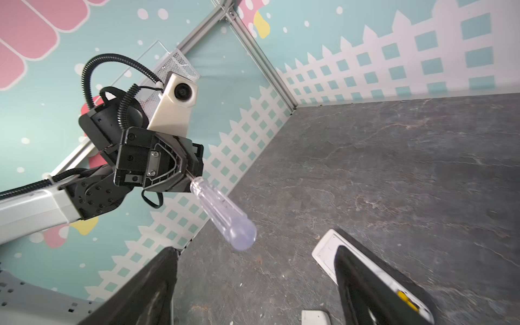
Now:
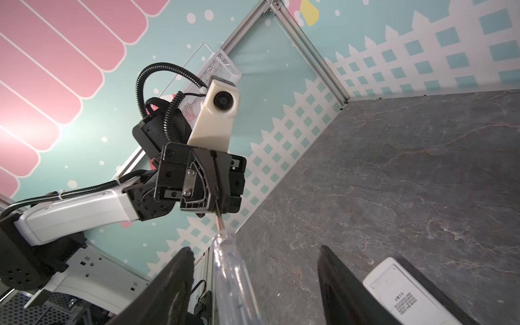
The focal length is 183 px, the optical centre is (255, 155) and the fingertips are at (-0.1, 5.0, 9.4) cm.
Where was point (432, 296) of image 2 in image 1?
[360, 252]
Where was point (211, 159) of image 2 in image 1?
[175, 140]
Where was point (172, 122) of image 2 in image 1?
[127, 113]
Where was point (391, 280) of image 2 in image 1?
[332, 246]
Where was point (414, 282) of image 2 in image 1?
[348, 244]
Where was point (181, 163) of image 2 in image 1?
[144, 147]
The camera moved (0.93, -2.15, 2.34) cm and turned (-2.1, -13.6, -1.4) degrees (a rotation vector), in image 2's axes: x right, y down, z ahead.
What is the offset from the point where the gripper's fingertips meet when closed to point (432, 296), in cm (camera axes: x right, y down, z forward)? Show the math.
In image 1: (360, 252)
Lens distortion: small
Without the rotation = (360, 252) rotated by (2.1, 13.6, 1.4) degrees = (422, 264)
Shift in y = 264 - 296 = -32 px
Pixels from centre = 264 - 155 = 109 px
Depth = (focal length * move down - pixels from centre * move ahead) / shift = (183 * (-2.15) - 109 * 2.34) / (-32) = (-393.45 - 255.06) / (-32) = -648.51 / (-32) = 20.3 cm
Right of the camera ≈ 19.7 cm
Down from the camera ≈ 14.8 cm
From the fingertips = (right, down, depth) - fingertips = (19.7, 14.8, 20.3) - (-0.1, 5.0, 9.4) = (19.8, 9.8, 10.9) cm
Between the fingers? no
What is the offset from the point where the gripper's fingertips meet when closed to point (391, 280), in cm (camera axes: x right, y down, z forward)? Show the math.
In image 1: (332, 246)
Lens distortion: small
Without the rotation = (332, 246) rotated by (2.1, 13.6, 1.4) degrees = (385, 253)
Shift in y = 253 - 280 = -27 px
Pixels from centre = 253 - 155 = 98 px
Depth = (focal length * move down - pixels from centre * move ahead) / shift = (183 * (-2.15) - 98 * 2.34) / (-27) = (-393.45 - 229.32) / (-27) = -622.77 / (-27) = 23.1 cm
Right of the camera ≈ 17.3 cm
Down from the camera ≈ 15.0 cm
From the fingertips = (right, down, depth) - fingertips = (17.3, 15.0, 23.1) - (-0.1, 5.0, 9.4) = (17.4, 10.0, 13.7) cm
Between the fingers? no
